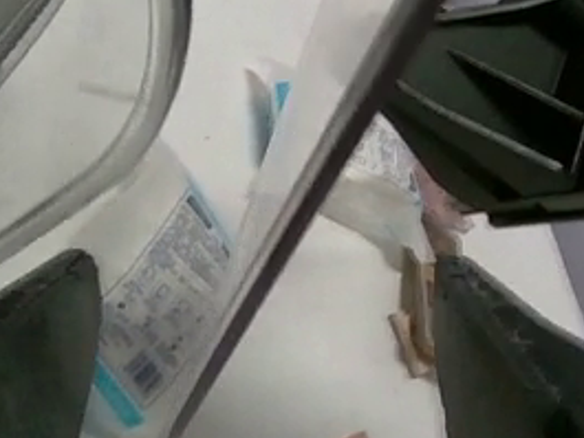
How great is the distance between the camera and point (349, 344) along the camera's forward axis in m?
0.572

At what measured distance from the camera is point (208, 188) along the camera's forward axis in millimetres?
533

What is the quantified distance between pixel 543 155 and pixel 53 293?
0.572 ft

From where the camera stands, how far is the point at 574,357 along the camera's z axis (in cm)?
9.4

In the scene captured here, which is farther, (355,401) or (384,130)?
(384,130)

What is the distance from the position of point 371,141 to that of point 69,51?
221 mm

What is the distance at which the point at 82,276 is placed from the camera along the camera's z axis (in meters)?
0.128

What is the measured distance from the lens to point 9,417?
82 mm

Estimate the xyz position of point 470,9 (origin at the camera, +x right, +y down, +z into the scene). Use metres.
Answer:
(0.055, -0.064, 0.262)

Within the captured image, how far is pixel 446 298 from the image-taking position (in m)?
0.120

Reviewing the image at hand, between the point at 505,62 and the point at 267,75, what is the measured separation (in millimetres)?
367

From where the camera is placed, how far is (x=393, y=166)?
609mm

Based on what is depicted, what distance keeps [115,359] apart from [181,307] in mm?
302

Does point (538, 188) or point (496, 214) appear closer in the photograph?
point (538, 188)

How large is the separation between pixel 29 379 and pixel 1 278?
13.30 inches

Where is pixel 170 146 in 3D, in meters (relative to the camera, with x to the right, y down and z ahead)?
(-0.073, -0.044, 0.521)

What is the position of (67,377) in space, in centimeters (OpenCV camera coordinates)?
(-2.6, 1.8, 10.0)

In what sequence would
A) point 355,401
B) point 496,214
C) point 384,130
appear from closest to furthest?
point 496,214 < point 355,401 < point 384,130

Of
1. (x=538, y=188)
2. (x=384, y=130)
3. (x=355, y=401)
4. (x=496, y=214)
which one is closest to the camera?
(x=538, y=188)

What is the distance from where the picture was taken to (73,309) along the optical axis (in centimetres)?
11.3

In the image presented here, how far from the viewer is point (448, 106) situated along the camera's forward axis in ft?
0.839

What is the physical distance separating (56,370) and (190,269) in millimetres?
341

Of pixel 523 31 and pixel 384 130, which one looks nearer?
pixel 523 31
